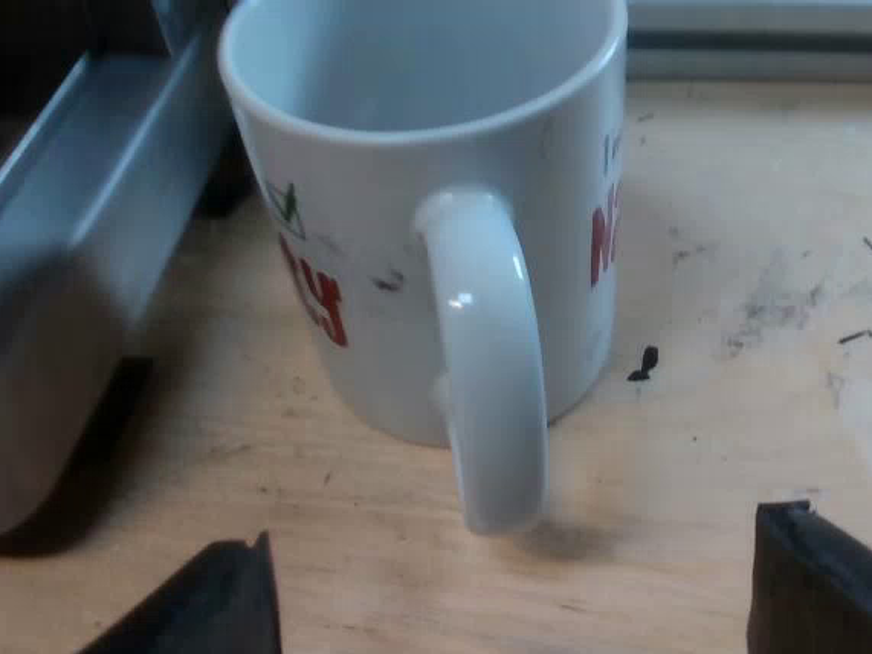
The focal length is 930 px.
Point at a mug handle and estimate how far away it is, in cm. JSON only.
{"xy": [495, 408], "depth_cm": 16.3}
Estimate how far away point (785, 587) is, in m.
0.104
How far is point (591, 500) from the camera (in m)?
0.225
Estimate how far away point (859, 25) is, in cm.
31.2
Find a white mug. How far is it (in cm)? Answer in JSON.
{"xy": [434, 148], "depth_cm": 16.5}
